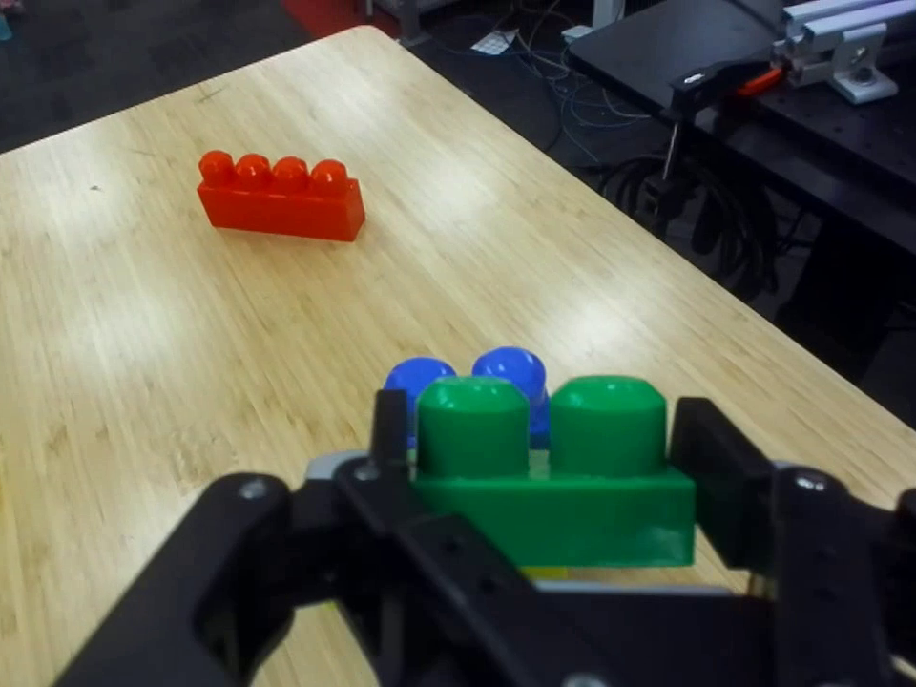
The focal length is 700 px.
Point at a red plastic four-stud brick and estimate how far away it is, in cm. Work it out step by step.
Position in the image: (280, 192)
Endpoints: (196, 189), (362, 202)
Span in pixels = √((362 - 196)² + (202 - 189)²) = 167 px
Actual span ≈ 13.5 cm
Distance = focal length × actual span / span in pixels = 700 × 13.5 / 167 = 56.6 cm
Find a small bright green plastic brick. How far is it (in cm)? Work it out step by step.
Position in the image: (557, 452)
Endpoints: (551, 427), (665, 427)
Span in pixels = 665 - 551 = 114 px
Actual span ≈ 2.5 cm
Distance = focal length × actual span / span in pixels = 700 × 2.5 / 114 = 15.4 cm
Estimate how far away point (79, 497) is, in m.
0.428
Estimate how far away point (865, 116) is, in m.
0.526
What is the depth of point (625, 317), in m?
0.472
